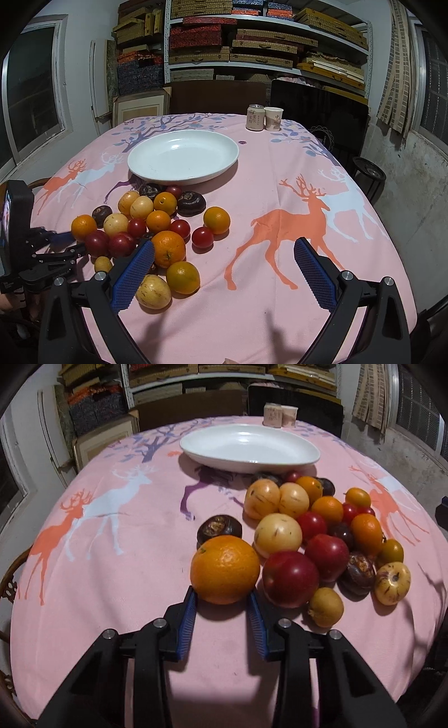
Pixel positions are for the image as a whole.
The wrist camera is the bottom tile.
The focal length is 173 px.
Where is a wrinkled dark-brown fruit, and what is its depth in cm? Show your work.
Location: (219, 529)
Edges: (197, 534), (240, 523)
Span in pixels = √((240 − 197)² + (534 − 523)²) = 44 px
True span ≈ 3.9 cm
Depth = focal length × true span / span in pixels = 173 × 3.9 / 44 = 15.3 cm
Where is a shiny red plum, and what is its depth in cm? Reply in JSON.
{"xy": [290, 578], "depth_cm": 9.8}
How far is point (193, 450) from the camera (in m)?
0.271
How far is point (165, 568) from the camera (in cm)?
14.4
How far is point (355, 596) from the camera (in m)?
0.114
